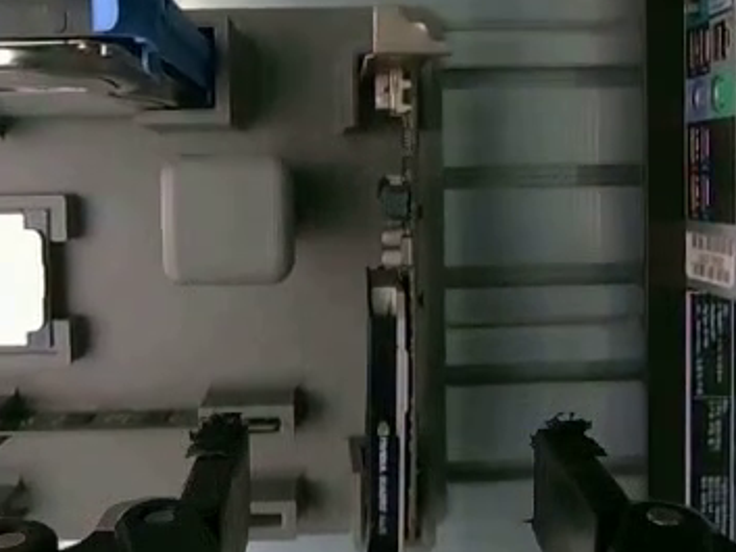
<question>Of the two, the tray @ (117, 321) and the gpu @ (388, 394), which is closest to the camera?</question>
<answer>The gpu is nearer the lens.</answer>
<question>How far away does point (374, 230) sit from the point where this was shot?</question>
<answer>Looks like 32.5 cm.</answer>
<question>distance from camera to point (17, 3)?</question>
<answer>Roughly 16.4 cm.</answer>
<question>How far is point (451, 13) from where the picture was taken?</question>
<answer>It's roughly 31.9 cm from the lens.</answer>
<question>Give the depth of point (359, 330) relative to the camera.</question>
<answer>It's 32.9 cm away.</answer>
